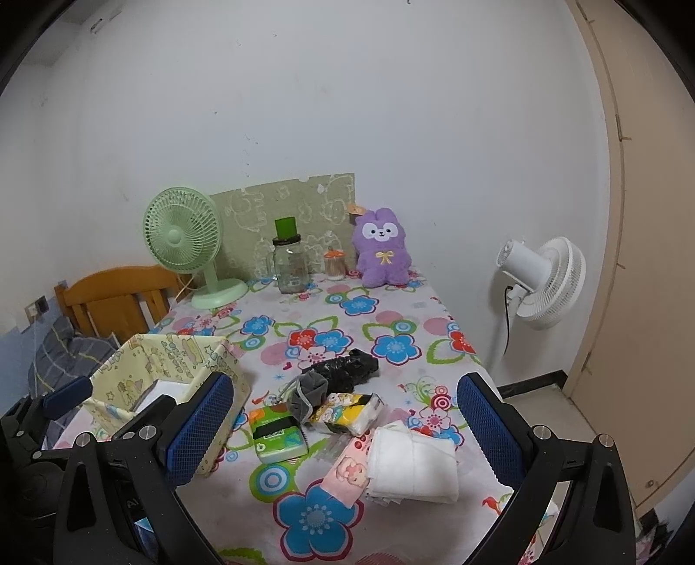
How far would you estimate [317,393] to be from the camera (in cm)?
29.0

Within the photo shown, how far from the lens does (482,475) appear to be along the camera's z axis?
20.4cm

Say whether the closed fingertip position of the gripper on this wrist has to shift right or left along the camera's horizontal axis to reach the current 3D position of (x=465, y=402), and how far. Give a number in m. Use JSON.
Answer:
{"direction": "right", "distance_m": 0.051}

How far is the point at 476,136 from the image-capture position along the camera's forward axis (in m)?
0.63

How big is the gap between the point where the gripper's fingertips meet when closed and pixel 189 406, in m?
0.08

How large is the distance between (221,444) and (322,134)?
74.0 cm

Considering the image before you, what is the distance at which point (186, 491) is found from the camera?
201mm

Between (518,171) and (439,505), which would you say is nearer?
(439,505)

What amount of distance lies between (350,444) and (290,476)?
0.251 feet

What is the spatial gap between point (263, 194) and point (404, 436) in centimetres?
71.2

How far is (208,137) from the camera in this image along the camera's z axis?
62.3 cm

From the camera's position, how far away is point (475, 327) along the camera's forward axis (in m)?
0.90

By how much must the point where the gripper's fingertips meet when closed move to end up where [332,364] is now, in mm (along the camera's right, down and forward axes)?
(-18, 51, 217)

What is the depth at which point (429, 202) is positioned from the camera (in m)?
0.72

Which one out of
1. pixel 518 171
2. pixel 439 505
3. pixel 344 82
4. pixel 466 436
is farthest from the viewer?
pixel 518 171

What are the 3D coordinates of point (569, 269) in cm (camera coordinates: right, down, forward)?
(58.2, -7.3, 50.9)

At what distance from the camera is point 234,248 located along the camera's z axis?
776 millimetres

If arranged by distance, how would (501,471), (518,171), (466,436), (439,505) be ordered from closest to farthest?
1. (501,471)
2. (439,505)
3. (466,436)
4. (518,171)

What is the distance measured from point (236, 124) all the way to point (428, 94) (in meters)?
0.56

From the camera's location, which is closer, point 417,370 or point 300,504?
point 300,504

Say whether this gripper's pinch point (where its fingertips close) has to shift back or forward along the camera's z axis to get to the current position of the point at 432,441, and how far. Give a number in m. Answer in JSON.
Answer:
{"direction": "forward", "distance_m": 0.098}

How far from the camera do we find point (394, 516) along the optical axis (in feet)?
0.60

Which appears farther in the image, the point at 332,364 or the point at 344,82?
the point at 344,82

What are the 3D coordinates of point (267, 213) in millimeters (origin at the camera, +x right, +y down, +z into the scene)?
(-226, -247, 735)

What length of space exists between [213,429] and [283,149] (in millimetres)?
749

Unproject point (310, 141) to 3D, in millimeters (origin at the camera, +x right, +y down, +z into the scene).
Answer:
(-97, -435, 651)

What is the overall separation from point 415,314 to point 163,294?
851 millimetres
